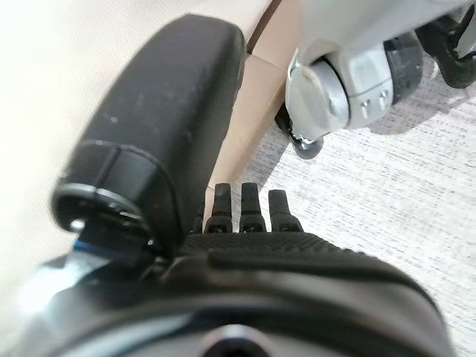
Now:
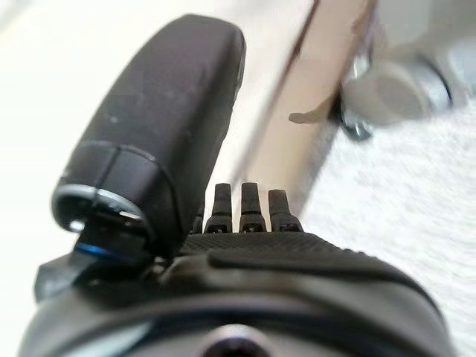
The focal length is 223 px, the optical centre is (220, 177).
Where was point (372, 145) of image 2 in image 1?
[317, 159]
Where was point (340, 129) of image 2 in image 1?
[291, 140]
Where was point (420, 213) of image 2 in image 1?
[347, 228]
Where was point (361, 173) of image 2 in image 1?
[302, 183]
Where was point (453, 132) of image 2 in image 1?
[386, 159]
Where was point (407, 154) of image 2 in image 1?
[345, 172]
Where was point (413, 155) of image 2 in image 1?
[349, 174]
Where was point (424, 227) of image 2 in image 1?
[349, 241]
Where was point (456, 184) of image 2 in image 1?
[382, 206]
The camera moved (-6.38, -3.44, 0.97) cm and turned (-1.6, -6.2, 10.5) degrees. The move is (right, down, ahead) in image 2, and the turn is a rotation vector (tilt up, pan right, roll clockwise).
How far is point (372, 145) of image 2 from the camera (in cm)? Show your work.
In image 1: (317, 159)
Lens distortion: small
Without the rotation = (317, 159) rotated by (1.6, 6.2, -10.5) degrees = (342, 131)
Parallax in x = 342 - 372 = -30 px
Pixels from centre = 342 - 220 = 122 px
Depth = (focal length * move right - pixels from centre * move ahead) / parallax = (223 * (-6.38) - 122 * 0.97) / (-30) = (-1422.74 - 118.34) / (-30) = -1541.08 / (-30) = 51.4 cm
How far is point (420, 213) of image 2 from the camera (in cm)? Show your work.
In image 1: (347, 228)
Lens distortion: small
Without the rotation = (347, 228) rotated by (1.6, 6.2, -10.5) degrees = (388, 197)
Parallax in x = 388 - 420 = -32 px
Pixels from centre = 388 - 220 = 168 px
Depth = (focal length * move right - pixels from centre * move ahead) / parallax = (223 * (-6.38) - 168 * 0.97) / (-32) = (-1422.74 - 162.96) / (-32) = -1585.7 / (-32) = 49.6 cm
